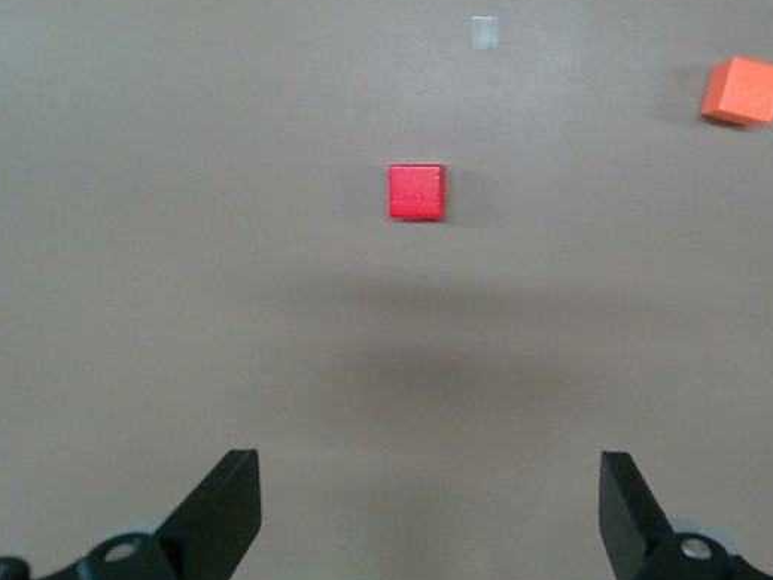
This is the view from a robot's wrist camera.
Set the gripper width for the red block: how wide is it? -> 54 millimetres
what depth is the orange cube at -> 515 millimetres
